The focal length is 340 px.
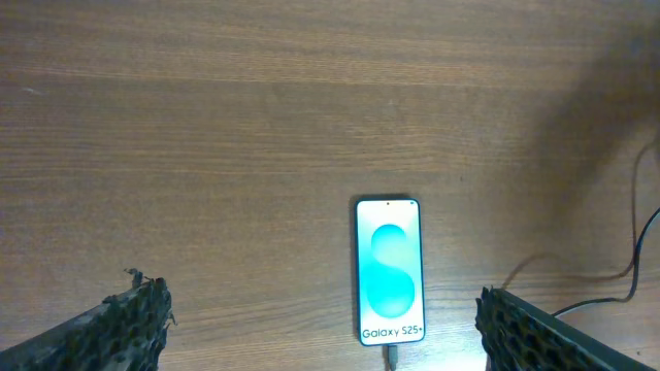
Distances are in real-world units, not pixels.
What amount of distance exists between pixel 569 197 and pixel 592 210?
0.038 m

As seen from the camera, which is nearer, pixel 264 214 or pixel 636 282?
pixel 264 214

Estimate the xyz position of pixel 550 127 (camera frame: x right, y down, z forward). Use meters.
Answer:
(0.296, -0.079, 0.447)

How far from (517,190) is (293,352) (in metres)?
0.335

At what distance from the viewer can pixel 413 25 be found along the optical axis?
1.399ft

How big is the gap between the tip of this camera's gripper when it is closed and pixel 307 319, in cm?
28.7

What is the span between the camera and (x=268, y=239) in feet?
1.187

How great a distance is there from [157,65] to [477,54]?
393mm

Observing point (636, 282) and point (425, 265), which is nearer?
point (425, 265)

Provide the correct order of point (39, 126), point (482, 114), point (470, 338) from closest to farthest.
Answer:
point (39, 126) < point (470, 338) < point (482, 114)

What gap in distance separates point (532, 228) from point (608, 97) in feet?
0.765

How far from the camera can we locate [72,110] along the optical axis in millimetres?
340

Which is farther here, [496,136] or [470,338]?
[496,136]

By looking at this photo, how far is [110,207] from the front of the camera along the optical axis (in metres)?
0.336

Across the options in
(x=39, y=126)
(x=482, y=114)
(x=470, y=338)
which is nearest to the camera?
(x=39, y=126)

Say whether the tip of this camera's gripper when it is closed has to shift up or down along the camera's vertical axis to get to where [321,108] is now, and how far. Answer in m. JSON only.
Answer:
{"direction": "up", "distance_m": 0.124}

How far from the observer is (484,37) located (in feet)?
1.458

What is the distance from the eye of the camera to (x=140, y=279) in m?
0.333

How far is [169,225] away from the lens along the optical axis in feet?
1.130

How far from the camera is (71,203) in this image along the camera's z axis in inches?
12.99

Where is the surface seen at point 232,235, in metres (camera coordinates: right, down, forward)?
(-0.104, 0.053, 0.355)

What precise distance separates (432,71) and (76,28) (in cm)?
40.5

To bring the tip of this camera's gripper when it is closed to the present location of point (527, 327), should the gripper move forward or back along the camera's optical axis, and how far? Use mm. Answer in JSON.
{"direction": "back", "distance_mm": 20}

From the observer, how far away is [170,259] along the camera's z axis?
1.118 ft

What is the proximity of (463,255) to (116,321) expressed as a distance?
0.392 m

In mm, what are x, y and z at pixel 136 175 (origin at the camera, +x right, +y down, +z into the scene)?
(-201, -11, 344)

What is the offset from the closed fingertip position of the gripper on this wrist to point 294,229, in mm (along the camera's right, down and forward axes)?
(-39, 14, 273)
